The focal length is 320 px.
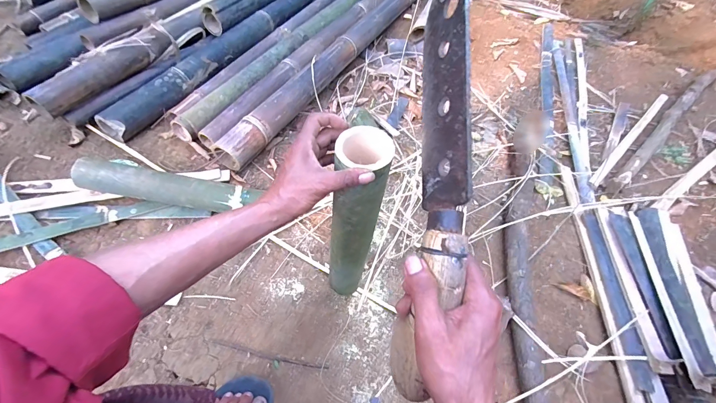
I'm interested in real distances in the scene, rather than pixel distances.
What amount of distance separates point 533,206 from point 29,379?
37.63 inches

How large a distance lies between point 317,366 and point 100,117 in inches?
31.59

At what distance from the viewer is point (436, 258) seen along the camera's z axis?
24.1cm

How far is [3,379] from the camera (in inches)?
7.04

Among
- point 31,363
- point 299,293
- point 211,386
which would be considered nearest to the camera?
point 31,363

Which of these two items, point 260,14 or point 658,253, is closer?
point 658,253

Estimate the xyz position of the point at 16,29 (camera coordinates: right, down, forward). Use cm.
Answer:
(-119.0, -60.0, 110.5)

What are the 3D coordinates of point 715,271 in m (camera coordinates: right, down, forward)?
(0.883, 0.174, 0.783)

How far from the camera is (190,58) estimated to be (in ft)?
3.197

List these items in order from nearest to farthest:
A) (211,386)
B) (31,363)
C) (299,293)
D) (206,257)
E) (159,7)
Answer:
(31,363) < (206,257) < (211,386) < (299,293) < (159,7)

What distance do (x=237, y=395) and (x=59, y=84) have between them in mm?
858

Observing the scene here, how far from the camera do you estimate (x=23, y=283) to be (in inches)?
8.77

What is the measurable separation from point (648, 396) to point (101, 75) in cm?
145.3

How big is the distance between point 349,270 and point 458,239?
1.165ft

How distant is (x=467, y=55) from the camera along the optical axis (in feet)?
0.799

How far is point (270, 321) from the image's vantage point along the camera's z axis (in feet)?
2.105

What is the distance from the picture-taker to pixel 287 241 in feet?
2.401

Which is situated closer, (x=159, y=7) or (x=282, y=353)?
(x=282, y=353)

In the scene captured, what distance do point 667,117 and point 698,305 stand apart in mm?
655

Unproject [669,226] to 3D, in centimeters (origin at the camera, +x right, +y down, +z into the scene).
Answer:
(80.7, 6.6, 82.3)

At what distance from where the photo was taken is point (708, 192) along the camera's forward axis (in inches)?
35.70

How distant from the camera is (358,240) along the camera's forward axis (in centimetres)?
47.6
